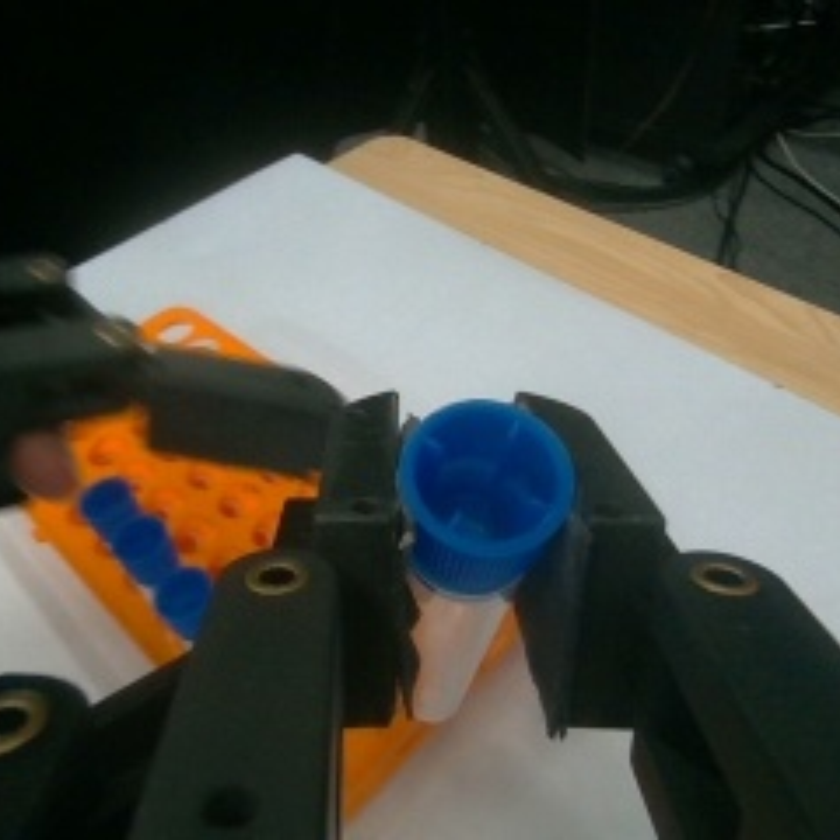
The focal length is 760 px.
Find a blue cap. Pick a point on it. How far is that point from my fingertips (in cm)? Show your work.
Where the fingertips would meet: at (440, 463), depth: about 11.2 cm
Blue cap: at (488, 481), depth: about 8.8 cm
Ahead = object depth - fingertip depth = 8.8 - 11.2 = -2.4 cm
Right of the fingertips: about 0.4 cm
Down from the fingertips: about 0.1 cm
Straight-line distance = sqrt(ahead^2 + right^2 + down^2) = sqrt((-2.4)^2 + 0.4^2 + 0.1^2) = 2.4 cm
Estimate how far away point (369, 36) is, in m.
1.42
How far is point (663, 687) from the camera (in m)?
0.07
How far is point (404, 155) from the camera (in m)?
0.62
